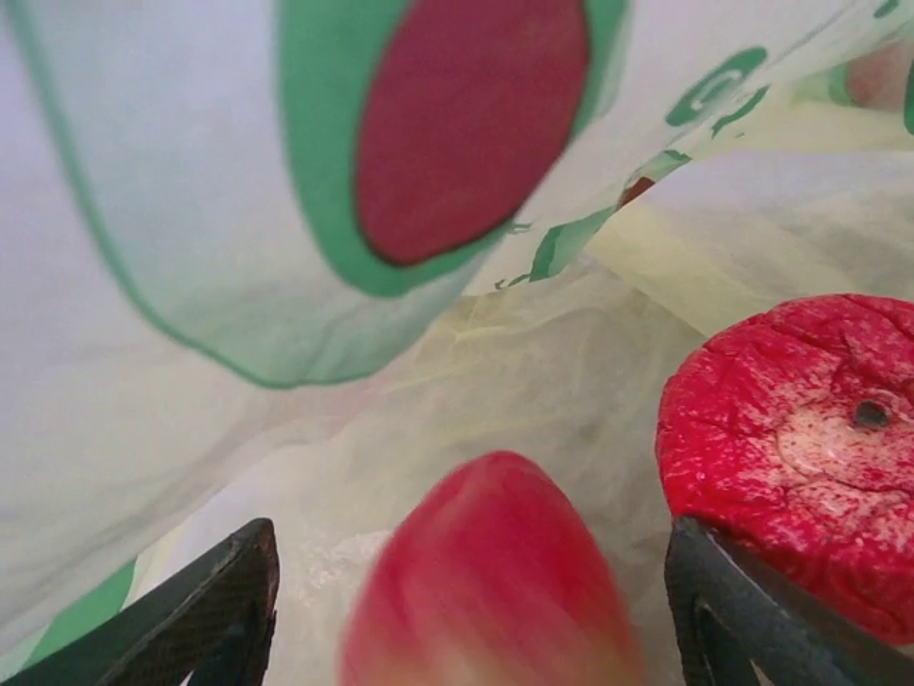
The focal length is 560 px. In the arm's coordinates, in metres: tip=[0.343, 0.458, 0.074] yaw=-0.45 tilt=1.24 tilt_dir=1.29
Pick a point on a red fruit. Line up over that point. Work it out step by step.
Red fruit: at (494, 586)
Where the gripper would land: (513, 580)
Gap right in the picture ≈ -0.004 m
Gap up in the picture ≈ -0.001 m
Picture right, in the arm's axes = (cos(yaw), sin(yaw)) = (cos(-0.45), sin(-0.45)) = (0.900, -0.435)
Picture up, in the arm's axes = (-sin(yaw), cos(yaw)) = (0.435, 0.900)
Move = gap right × picture right + gap up × picture up = -0.004 × (0.900, -0.435) + (-0.001) × (0.435, 0.900) = (-0.004, 0.001) m
Goal = tip + move = (0.343, 0.458) + (-0.004, 0.001) = (0.339, 0.459) m
Length of the move = √((-0.004)² + 0.001²) = 0.004 m
Lined up already (within 0.02 m)? 0.004 < 0.02, so yes
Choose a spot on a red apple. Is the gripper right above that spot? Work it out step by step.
Red apple: at (807, 429)
Where the gripper would land: (513, 580)
Gap right in the picture ≈ 0.056 m
Gap up in the picture ≈ 0.011 m
Picture right, in the arm's axes = (cos(yaw), sin(yaw)) = (cos(-0.45), sin(-0.45)) = (0.900, -0.435)
Picture up, in the arm's axes = (-sin(yaw), cos(yaw)) = (0.435, 0.900)
Move = gap right × picture right + gap up × picture up = 0.056 × (0.900, -0.435) + 0.011 × (0.435, 0.900) = (0.055, -0.014) m
Goal = tip + move = (0.343, 0.458) + (0.055, -0.014) = (0.398, 0.444) m
Length of the move = √(0.055² + (-0.014)²) = 0.057 m
Lined up (within 0.02 m)? 0.057 ≥ 0.02, so no
